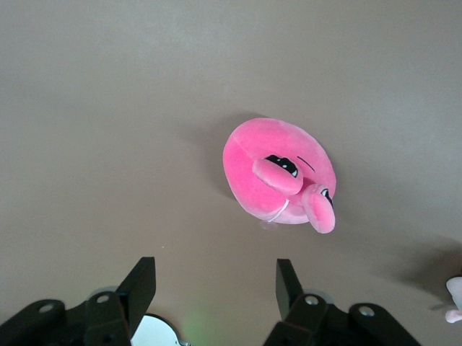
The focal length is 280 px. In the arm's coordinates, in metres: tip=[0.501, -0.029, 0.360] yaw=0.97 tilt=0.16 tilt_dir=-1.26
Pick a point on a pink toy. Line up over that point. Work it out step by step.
Pink toy: pixel (278, 173)
Where the gripper would land: (242, 184)
Gap right in the picture ≈ 0.046 m
Gap up in the picture ≈ 0.029 m
Picture right, in the arm's axes = (cos(yaw), sin(yaw)) = (cos(0.97), sin(0.97)) = (0.565, 0.825)
Picture up, in the arm's axes = (-sin(yaw), cos(yaw)) = (-0.825, 0.565)
Move = gap right × picture right + gap up × picture up = 0.046 × (0.565, 0.825) + 0.029 × (-0.825, 0.565) = (0.002, 0.054) m
Goal = tip + move = (0.501, -0.029) + (0.002, 0.054) = (0.503, 0.025) m
Length of the move = √(0.002² + 0.054²) = 0.054 m
Already lined up (within 0.02 m)? 0.054 ≥ 0.02, so no
